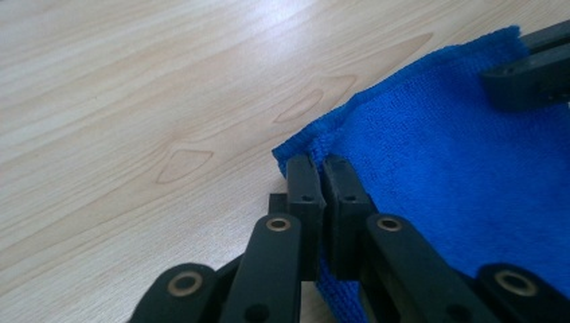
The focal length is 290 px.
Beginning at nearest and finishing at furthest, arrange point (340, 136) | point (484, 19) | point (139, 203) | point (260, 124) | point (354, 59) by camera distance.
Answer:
1. point (340, 136)
2. point (139, 203)
3. point (260, 124)
4. point (354, 59)
5. point (484, 19)

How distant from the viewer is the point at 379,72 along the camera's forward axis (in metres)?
0.184

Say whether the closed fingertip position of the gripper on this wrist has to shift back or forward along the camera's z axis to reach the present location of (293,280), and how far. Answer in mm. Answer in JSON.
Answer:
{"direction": "back", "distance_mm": 60}

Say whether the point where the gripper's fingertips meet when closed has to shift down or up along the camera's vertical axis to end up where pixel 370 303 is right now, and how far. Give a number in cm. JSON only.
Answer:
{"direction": "down", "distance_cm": 2.5}

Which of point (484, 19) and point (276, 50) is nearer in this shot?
point (276, 50)

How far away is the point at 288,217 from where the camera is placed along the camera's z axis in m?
0.073

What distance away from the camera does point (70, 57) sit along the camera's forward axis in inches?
7.08

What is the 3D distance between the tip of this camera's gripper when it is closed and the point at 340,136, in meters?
0.023

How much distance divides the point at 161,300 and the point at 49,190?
127 millimetres

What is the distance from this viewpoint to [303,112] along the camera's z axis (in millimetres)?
168

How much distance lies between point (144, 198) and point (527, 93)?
18.2cm

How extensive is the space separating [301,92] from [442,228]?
0.104 m

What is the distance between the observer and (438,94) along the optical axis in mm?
136

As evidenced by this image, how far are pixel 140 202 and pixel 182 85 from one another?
73mm

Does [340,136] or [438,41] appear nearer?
[340,136]

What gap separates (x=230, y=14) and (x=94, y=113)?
0.362ft

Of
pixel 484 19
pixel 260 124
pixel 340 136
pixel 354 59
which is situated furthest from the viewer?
pixel 484 19

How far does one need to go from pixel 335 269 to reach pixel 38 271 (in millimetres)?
130

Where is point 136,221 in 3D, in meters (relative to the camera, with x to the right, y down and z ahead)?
(-0.070, 0.028, 0.136)

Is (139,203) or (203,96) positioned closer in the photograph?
(139,203)

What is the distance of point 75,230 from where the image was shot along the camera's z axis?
13.3 cm

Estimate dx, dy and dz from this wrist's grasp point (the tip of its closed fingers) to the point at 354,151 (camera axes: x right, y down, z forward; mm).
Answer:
(20, -12, 10)

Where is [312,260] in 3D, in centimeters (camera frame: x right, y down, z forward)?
(0.7, 2.6, 7.8)

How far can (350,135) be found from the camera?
124mm

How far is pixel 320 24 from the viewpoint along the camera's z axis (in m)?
0.202

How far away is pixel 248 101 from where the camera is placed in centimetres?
17.0

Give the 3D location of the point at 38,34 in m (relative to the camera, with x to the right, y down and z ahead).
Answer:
(-0.160, -0.082, 0.188)
